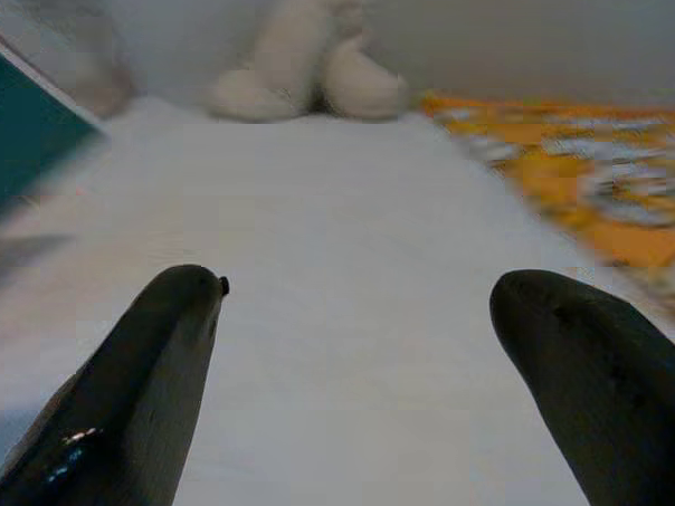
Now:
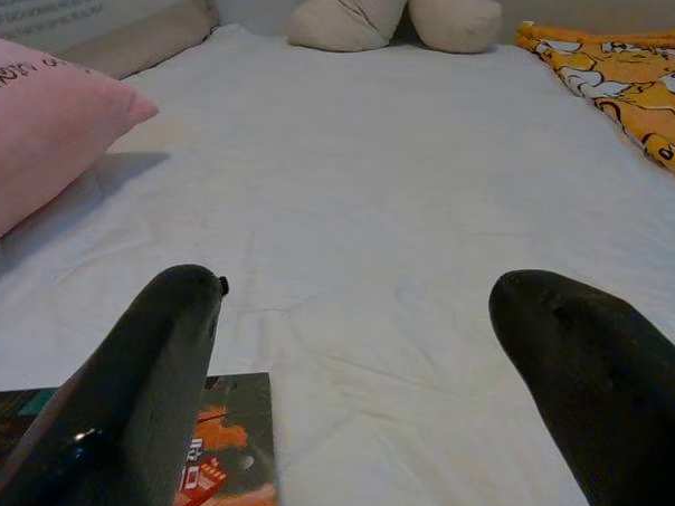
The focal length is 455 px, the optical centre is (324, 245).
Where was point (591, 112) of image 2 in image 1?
[488, 171]
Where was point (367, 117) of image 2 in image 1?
[282, 184]
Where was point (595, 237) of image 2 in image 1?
hidden
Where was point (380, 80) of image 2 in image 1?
[295, 148]
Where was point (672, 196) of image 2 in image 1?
[559, 246]
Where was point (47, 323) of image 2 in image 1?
out of view
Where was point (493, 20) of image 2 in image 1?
[400, 91]
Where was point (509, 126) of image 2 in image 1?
[415, 188]
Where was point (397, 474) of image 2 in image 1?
out of view
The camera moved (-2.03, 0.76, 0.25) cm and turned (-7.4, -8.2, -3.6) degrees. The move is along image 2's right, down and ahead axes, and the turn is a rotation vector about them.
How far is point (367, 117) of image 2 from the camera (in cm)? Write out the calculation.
Same point in image 1: (282, 184)
Lens distortion: small
With the camera's turn undone = (282, 184) rotated by (7.4, 8.2, 3.6) degrees = (353, 122)
Disparity in x = 353 - 367 = -14 px
Pixels from centre = 353 - 324 = 29 px
Depth = (focal length * move right - pixels from centre * move ahead) / disparity = (455 * (-2.03) - 29 * 0.25) / (-14) = (-923.65 - 7.25) / (-14) = -930.9 / (-14) = 66.5 cm
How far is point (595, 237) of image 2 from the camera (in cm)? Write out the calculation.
Same point in image 1: hidden, so can't triangulate
Depth by eye ≈ 41.6 cm
